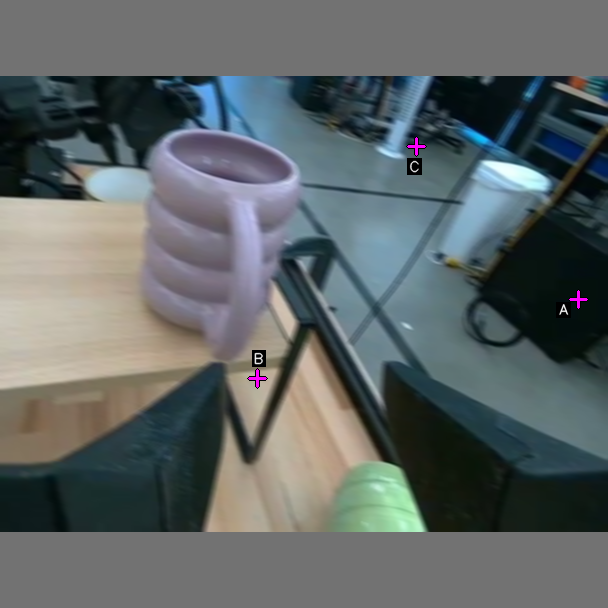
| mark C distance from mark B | 16 feet |
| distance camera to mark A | 7 feet |
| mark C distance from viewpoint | 16 feet |
